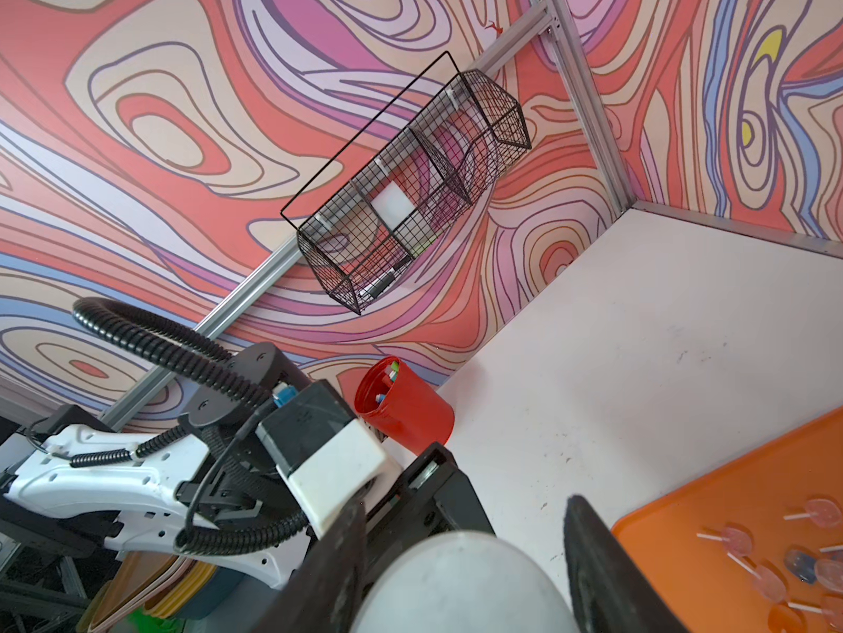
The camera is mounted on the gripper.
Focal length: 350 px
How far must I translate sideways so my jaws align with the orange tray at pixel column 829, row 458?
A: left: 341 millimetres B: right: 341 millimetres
B
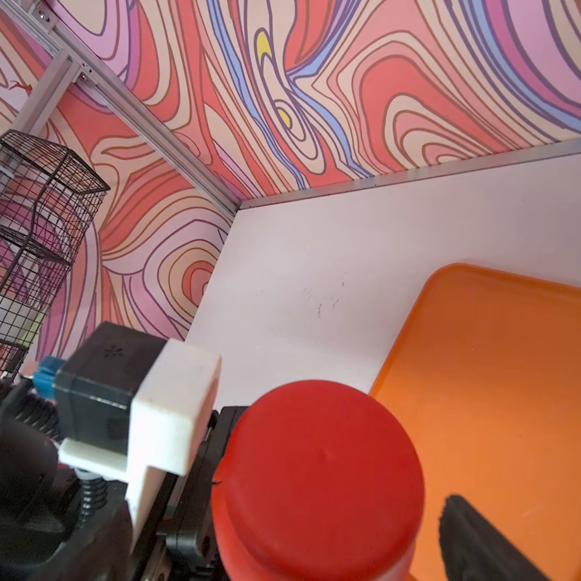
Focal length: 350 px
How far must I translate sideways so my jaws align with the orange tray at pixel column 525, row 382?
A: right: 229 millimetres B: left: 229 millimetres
A
